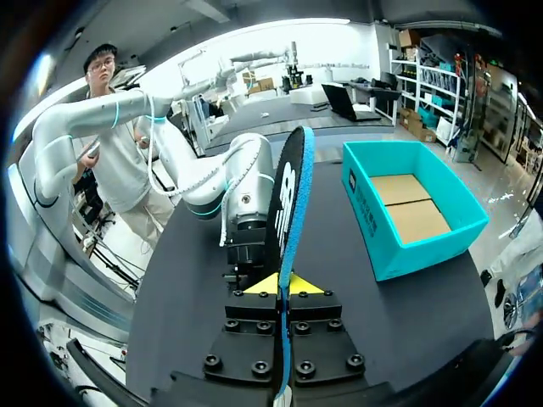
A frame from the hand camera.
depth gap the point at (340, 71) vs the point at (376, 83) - 0.6 metres
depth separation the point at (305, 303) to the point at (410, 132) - 2.5 metres
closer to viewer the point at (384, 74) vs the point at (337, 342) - The point at (337, 342)
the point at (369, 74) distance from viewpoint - 3.0 metres
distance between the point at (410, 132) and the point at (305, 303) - 3.8 metres
